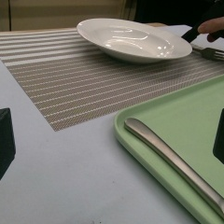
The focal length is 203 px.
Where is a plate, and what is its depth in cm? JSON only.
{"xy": [134, 39], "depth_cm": 43.8}
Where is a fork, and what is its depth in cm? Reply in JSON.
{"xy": [216, 53], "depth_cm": 44.4}
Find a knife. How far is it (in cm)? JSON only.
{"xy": [183, 172], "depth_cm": 16.7}
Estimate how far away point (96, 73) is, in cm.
30.9
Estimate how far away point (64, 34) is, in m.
0.444
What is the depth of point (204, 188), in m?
0.156
